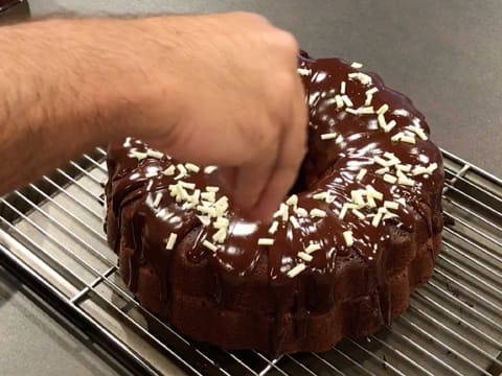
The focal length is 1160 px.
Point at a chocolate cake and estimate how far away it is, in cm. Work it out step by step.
Position in the image: (306, 239)
Edge pixels: (124, 280), (441, 173)
Apparent size = √((441 - 124)² + (280 - 173)²) = 335 px
Physical size ≈ 23.5 cm
Distance = focal length × physical size / apparent size = 1160 × 23.5 / 335 = 81.4 cm
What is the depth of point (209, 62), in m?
0.62
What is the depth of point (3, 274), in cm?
90.4
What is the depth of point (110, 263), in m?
0.91
